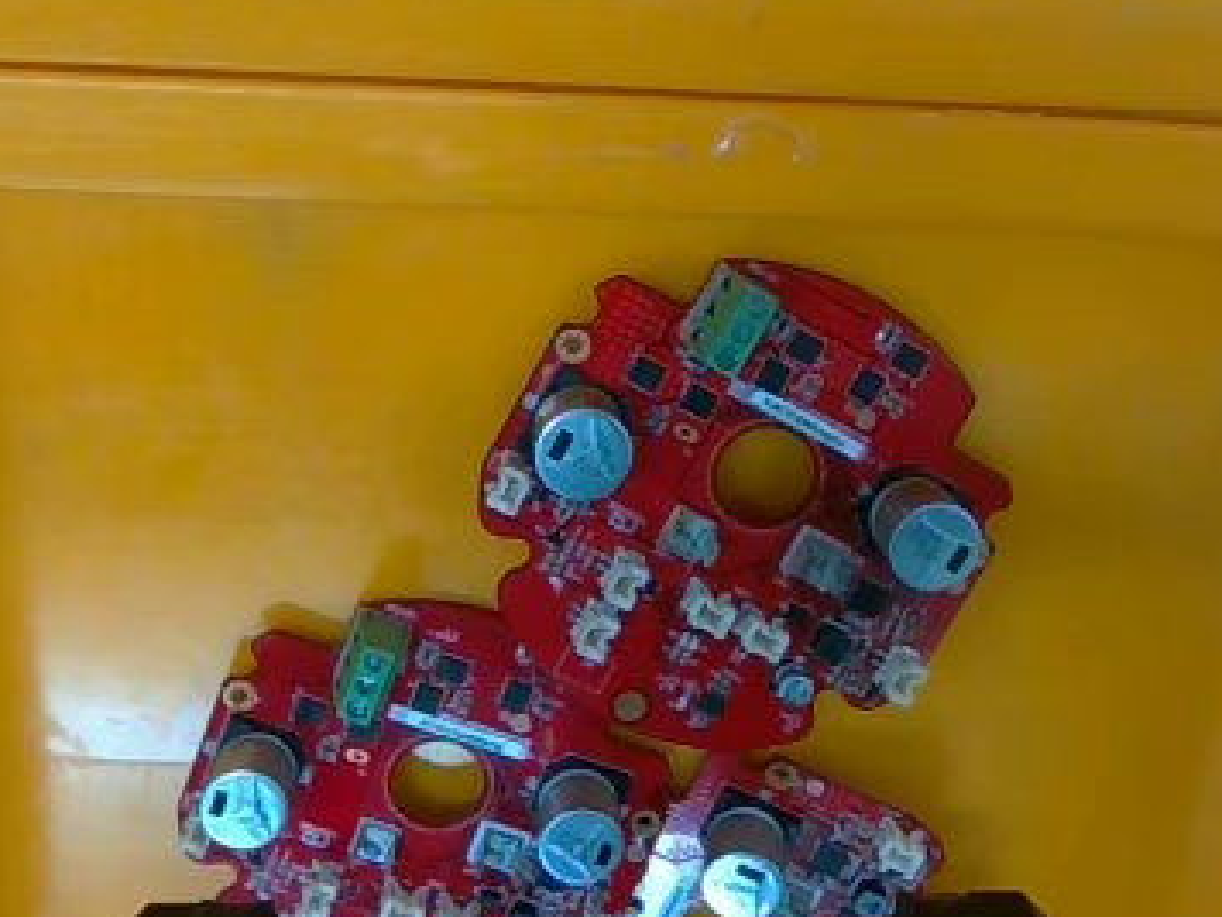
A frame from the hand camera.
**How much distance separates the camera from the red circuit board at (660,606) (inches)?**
9.6 inches

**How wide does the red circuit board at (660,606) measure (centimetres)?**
8.9 centimetres

